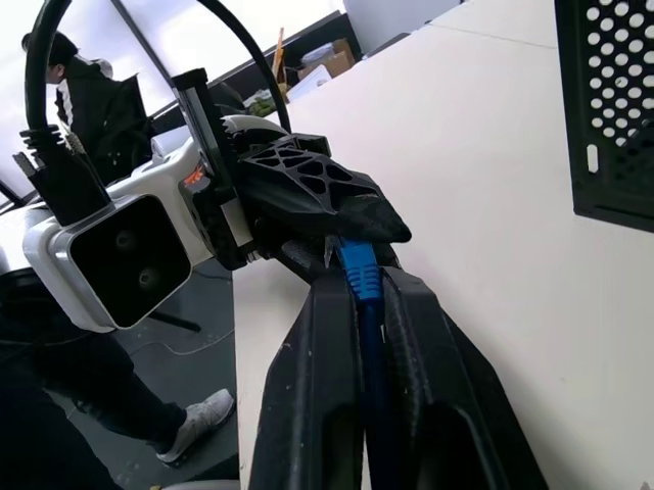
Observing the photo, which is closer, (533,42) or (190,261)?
(190,261)

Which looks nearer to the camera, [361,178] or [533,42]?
[361,178]

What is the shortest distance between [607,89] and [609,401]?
131mm

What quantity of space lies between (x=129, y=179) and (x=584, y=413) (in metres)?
0.220

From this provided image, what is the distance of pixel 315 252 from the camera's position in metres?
0.139

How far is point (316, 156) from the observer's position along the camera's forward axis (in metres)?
0.138

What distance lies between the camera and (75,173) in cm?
14.0

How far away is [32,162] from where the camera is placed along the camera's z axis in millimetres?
140

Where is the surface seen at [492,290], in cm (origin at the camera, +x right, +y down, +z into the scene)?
(9.5, 2.5, 22.5)

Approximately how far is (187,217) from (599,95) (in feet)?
0.617

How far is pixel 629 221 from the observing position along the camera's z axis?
212mm

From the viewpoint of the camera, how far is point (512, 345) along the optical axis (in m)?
0.196

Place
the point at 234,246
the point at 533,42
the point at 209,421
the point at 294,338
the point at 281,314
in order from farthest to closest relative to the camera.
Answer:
the point at 209,421
the point at 533,42
the point at 281,314
the point at 234,246
the point at 294,338

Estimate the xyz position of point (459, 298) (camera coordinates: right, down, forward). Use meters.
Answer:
(0.079, 0.030, 0.229)

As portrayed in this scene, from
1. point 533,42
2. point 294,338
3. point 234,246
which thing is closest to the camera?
point 294,338

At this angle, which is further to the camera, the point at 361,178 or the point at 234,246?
the point at 234,246

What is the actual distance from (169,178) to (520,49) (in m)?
0.405

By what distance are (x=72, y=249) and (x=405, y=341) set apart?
0.116m

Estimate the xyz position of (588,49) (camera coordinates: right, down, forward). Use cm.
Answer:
(11.0, -8.1, 16.4)

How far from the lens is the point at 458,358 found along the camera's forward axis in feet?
0.211

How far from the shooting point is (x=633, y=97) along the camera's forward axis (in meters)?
0.164

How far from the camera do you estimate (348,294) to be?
3.01 inches

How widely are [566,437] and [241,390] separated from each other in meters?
0.173
